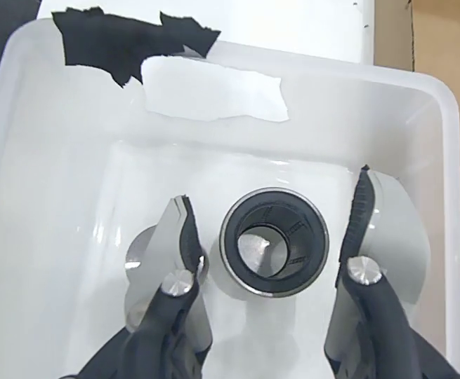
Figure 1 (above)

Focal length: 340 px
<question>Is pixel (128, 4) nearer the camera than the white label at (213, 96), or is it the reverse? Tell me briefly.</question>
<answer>The white label at (213, 96), I think.</answer>
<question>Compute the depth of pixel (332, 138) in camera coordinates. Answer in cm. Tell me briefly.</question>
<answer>Somewhere near 21.0 centimetres.</answer>
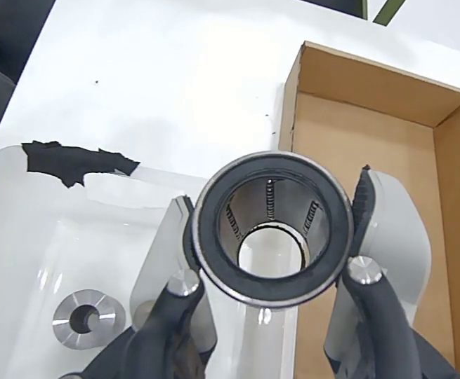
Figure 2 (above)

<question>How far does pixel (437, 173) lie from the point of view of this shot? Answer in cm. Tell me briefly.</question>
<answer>I'd estimate 38.0 centimetres.</answer>
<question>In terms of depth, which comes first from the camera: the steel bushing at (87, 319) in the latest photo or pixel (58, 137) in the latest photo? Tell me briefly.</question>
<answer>Closer: the steel bushing at (87, 319) in the latest photo</answer>
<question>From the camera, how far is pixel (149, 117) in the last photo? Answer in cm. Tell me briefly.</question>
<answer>The depth is 36.1 centimetres.</answer>
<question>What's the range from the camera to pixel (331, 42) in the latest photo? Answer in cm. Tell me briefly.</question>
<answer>Estimated at 44.0 centimetres.</answer>
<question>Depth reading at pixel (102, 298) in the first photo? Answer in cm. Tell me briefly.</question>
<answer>The camera is 22.0 centimetres from pixel (102, 298) in the first photo.</answer>
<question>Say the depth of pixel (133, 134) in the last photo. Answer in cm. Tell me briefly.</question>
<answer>That's 35.1 centimetres.</answer>
